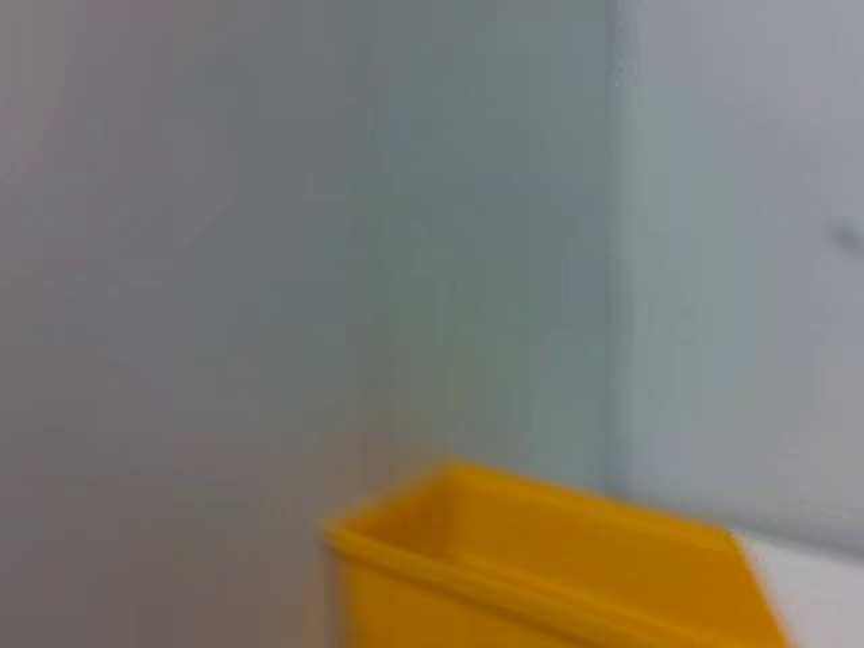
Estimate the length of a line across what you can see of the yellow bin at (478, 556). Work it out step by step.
Real size ≈ 22.7 cm
Edge pixels: (339, 556), (743, 556)
Size in pixels = 743 − 339 = 404 px
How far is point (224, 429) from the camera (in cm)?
37.9
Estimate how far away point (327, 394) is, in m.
0.433
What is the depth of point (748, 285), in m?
0.766
